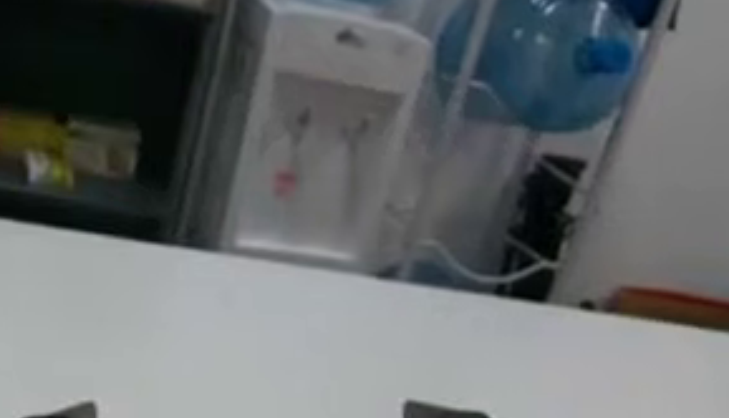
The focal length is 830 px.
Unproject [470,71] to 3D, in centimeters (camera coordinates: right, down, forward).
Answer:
(18.2, -24.6, 155.9)

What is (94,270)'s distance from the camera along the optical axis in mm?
484

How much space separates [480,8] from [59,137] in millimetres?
820

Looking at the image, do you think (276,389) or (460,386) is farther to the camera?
(460,386)

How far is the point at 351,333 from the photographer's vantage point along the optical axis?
51.1 cm

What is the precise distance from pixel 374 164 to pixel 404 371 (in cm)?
105.1

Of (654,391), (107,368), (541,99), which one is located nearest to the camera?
(107,368)

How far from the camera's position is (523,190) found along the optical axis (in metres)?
1.976

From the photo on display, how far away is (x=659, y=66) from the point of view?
203.4 centimetres

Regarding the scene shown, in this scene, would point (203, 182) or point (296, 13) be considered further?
point (203, 182)

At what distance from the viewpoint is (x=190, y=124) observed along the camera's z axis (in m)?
1.650

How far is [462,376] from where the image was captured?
0.502 meters

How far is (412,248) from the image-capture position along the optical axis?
183.4 cm

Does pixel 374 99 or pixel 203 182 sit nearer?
pixel 374 99

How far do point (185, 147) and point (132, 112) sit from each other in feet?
0.473

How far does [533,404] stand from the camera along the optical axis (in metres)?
0.495

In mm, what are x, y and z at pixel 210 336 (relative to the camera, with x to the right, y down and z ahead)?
(-86, 71, 454)

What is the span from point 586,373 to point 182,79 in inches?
50.94

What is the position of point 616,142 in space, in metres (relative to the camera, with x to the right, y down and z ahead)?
(0.461, -0.124, 1.669)

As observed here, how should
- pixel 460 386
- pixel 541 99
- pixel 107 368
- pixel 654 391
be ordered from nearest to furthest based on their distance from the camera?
1. pixel 107 368
2. pixel 460 386
3. pixel 654 391
4. pixel 541 99

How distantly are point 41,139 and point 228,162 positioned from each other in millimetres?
393

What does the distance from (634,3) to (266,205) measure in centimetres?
76.2

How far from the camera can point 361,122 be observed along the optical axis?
148.2 cm
